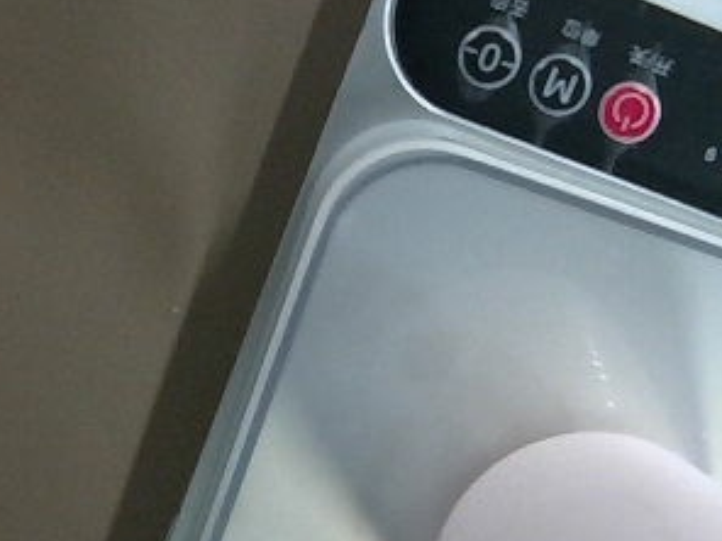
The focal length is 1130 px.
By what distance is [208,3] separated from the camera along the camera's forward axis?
0.740 ft

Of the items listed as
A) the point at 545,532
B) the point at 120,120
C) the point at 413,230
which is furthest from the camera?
the point at 120,120

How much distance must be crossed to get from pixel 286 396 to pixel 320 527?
0.027m

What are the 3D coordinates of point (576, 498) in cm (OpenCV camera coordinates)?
(3.6, 3.8, 19.0)

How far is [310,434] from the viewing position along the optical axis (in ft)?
0.705

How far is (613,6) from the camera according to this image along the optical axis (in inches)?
8.36

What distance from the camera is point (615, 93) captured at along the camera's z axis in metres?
0.216

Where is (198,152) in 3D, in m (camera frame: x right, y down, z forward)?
(-0.033, -0.024, 0.233)

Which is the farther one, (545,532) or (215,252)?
(215,252)

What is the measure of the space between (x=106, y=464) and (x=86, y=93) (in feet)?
0.260

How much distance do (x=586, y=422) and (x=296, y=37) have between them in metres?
0.095

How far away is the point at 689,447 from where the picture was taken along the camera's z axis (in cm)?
21.8

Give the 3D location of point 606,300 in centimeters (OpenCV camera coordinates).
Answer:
(4.6, 0.6, 21.2)

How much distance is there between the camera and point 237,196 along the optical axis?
235 millimetres

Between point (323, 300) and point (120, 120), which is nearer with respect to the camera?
point (323, 300)

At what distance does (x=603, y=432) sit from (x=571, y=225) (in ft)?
0.135

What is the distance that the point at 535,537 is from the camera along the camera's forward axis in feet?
0.602

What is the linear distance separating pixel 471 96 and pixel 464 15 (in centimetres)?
1.5

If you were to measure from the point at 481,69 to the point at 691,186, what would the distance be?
0.047 m

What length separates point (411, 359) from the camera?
0.698 feet

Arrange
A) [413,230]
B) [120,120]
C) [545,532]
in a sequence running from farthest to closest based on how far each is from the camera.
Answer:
[120,120]
[413,230]
[545,532]

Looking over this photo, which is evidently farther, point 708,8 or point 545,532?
point 708,8

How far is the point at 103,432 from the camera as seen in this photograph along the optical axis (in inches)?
9.68
